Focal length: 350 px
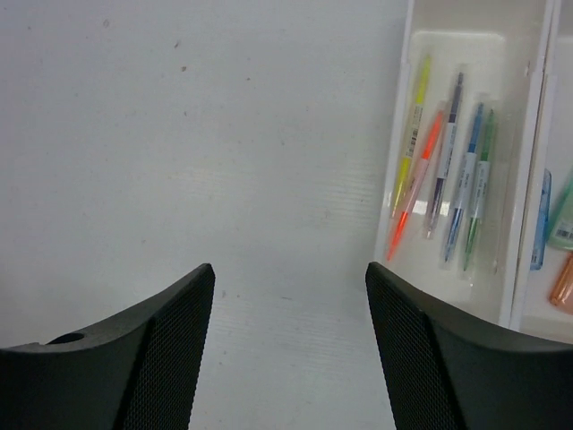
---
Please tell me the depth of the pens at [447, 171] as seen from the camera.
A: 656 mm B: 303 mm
B
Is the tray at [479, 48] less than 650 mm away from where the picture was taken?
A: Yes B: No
A
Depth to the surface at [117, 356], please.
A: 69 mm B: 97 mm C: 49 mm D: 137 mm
A
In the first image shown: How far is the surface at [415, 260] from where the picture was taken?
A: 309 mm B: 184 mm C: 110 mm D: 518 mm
A
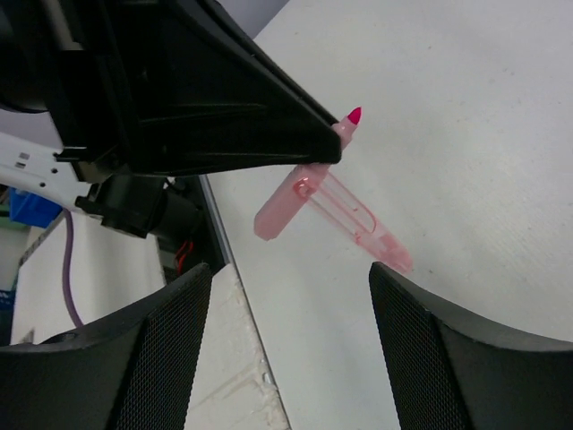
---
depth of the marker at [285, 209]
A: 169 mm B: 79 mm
A
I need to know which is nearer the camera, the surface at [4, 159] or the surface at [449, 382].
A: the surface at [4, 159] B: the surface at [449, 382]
B
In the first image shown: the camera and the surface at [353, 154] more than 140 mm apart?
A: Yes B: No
A
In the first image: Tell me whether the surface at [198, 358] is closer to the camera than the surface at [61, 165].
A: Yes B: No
A
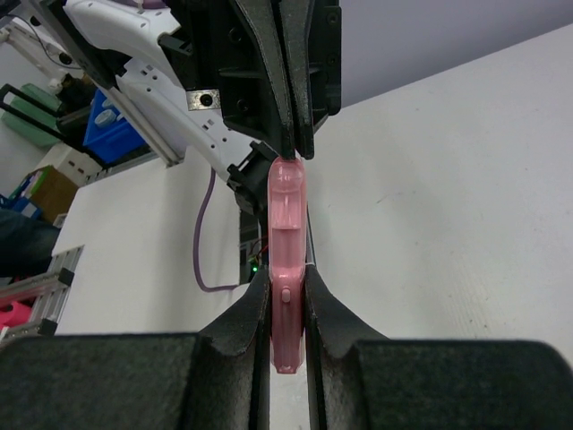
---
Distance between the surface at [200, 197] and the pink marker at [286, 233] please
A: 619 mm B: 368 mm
A
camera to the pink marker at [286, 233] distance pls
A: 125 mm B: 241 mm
A
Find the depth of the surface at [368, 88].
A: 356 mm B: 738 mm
B
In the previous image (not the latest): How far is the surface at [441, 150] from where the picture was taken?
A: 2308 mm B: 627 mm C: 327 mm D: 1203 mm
C
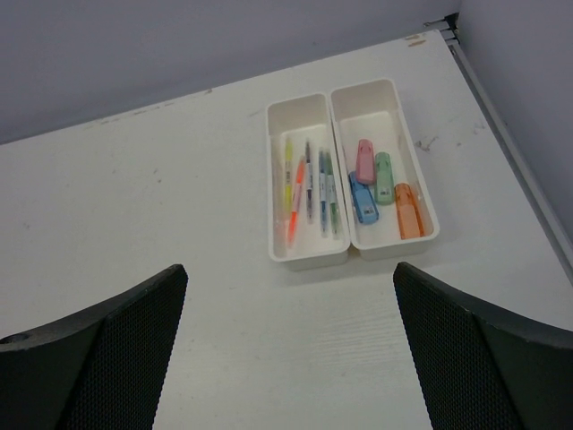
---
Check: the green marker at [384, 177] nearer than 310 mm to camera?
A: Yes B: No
B
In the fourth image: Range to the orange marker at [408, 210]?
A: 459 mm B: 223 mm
A
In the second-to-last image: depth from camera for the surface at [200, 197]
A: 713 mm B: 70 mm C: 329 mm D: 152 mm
A
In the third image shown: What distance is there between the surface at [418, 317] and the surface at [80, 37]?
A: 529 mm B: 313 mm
A
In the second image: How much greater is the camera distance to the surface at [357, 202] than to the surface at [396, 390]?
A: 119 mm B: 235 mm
B
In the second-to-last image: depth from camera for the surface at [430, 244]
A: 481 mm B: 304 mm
A
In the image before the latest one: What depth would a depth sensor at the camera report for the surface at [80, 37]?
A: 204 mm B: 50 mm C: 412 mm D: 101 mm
C
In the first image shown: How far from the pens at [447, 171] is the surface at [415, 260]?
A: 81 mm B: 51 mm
A
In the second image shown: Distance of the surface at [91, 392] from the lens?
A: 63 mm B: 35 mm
A
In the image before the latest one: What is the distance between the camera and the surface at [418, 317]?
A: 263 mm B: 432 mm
B
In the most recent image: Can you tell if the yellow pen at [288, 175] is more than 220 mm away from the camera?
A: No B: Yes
B
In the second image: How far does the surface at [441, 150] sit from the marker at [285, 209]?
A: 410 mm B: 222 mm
B
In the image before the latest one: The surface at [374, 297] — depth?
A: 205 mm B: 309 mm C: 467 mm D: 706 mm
C
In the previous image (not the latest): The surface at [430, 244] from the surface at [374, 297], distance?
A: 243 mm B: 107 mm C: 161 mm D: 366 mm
B
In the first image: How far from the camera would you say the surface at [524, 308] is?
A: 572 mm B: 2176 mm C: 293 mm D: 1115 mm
C
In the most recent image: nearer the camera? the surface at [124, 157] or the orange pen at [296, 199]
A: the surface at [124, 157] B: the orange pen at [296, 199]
B
